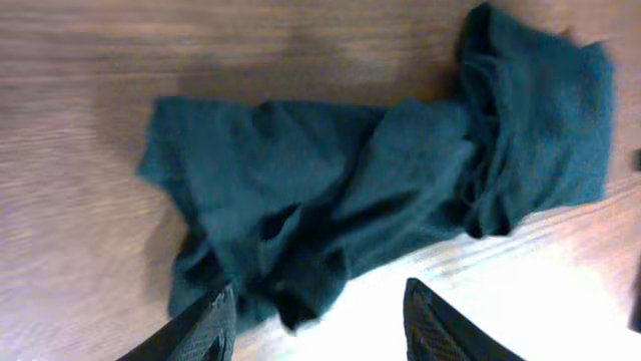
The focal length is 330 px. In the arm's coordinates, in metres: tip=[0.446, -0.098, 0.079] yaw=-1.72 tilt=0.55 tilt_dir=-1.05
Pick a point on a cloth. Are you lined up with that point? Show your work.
Cloth: pixel (341, 201)
Spot straight below the gripper: (259, 235)
Error right in the image ~ 0.041 m
Error up in the image ~ 0.014 m
Image right, in the arm's axes = (cos(yaw), sin(yaw)) = (cos(-1.72), sin(-1.72)) = (-0.149, -0.989)
Image up, in the arm's axes = (-sin(yaw), cos(yaw)) = (0.989, -0.149)
Move = error right * image right + error up * image up = 0.041 * (-0.149, -0.989) + 0.014 * (0.989, -0.149) = (0.008, -0.043) m
Target = tip + move = (0.446, -0.098) + (0.008, -0.043) = (0.454, -0.141) m
Distance to move = sqrt(0.008**2 + (-0.043)**2) = 0.044 m
Lined up (within 0.02 m)? 0.044 >= 0.02, so no
